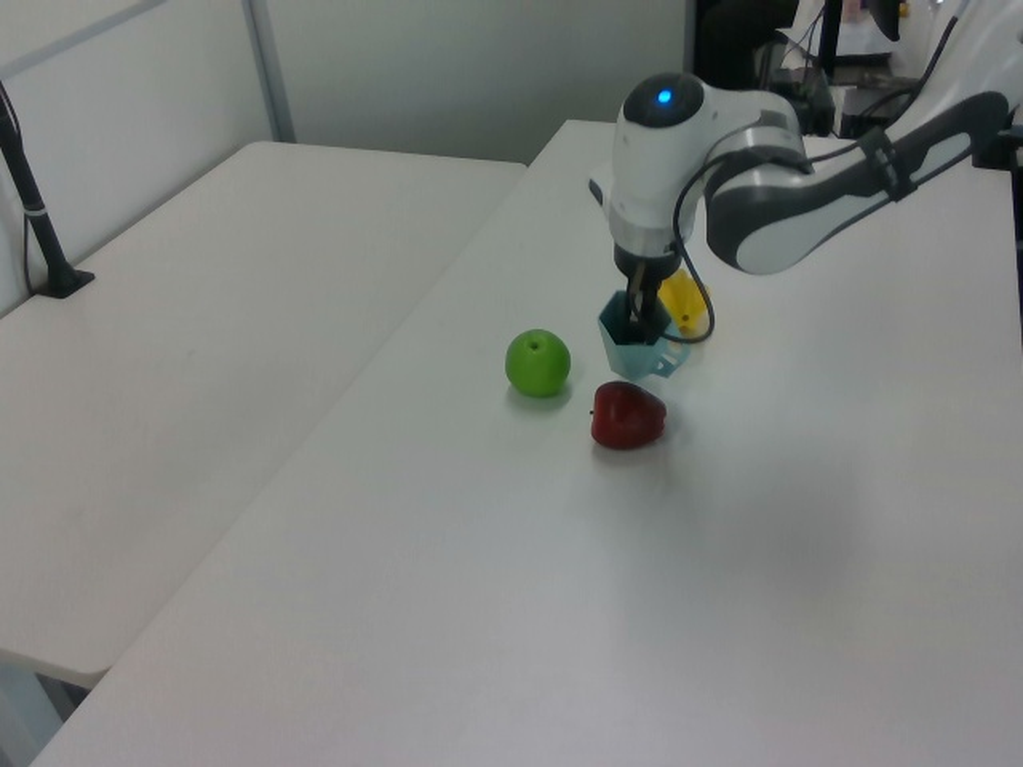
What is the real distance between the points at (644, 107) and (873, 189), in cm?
20.6
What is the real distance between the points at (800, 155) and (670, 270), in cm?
20.2
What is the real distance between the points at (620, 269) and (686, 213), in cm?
11.7
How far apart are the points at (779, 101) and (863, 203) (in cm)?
13.8
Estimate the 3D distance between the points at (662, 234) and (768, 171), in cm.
13.7
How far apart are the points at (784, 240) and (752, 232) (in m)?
0.028
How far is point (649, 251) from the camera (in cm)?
98.0
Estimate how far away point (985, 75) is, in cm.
76.7
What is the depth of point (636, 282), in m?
1.039
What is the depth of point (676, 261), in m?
1.025
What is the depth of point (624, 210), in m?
0.949
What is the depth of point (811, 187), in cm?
82.6
